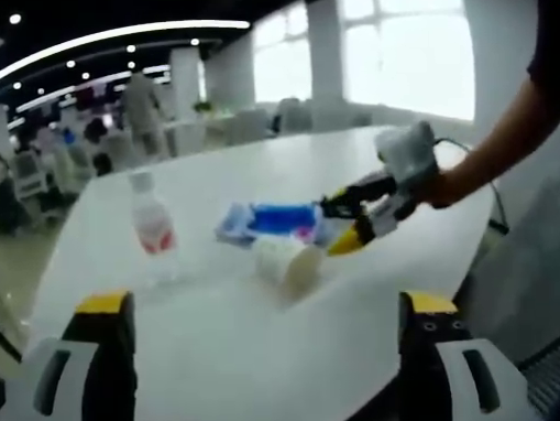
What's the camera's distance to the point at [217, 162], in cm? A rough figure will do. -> 93
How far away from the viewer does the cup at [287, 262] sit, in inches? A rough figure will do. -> 11
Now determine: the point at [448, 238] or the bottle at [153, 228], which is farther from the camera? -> point at [448, 238]
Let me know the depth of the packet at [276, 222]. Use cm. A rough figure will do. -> 43
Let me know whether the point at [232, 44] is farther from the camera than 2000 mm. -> Yes.
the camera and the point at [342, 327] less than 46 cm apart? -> Yes.
